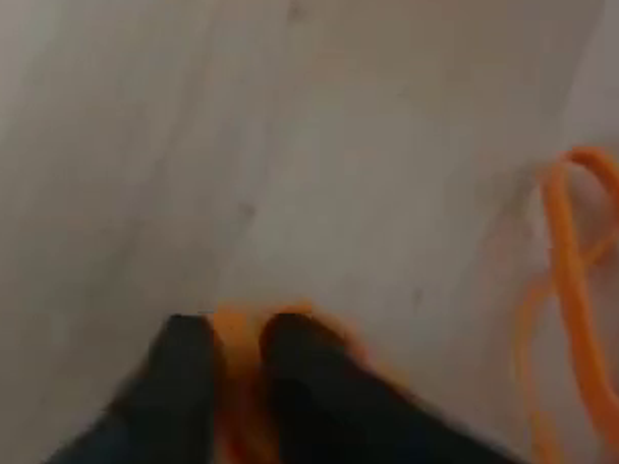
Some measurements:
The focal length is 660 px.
Q: what depth is the spot at (13, 279) at
(in cm)
A: The camera is 9.7 cm from the spot at (13, 279).
Q: What's the distance from my viewpoint to the spot at (235, 114)? (in cm)
A: Depth: 10.8 cm.
Q: distance camera the spot at (55, 47)
(in cm)
A: Somewhere near 10.3 cm.
Q: Camera distance of the spot at (585, 275)? (in cm)
A: Looks like 11.7 cm.
Q: In the actual world, the spot at (585, 275) is how far from the spot at (55, 47)? (in cm)
A: Approximately 9.5 cm.
Q: what depth is the spot at (326, 66) at
(in cm)
A: 11.2 cm, roughly.
Q: Compute the depth of the spot at (595, 171) in camera coordinates. (in cm)
A: The camera is 11.9 cm from the spot at (595, 171).
Q: What's the distance from my viewpoint to the spot at (538, 180)? (in cm)
A: Looks like 11.8 cm.
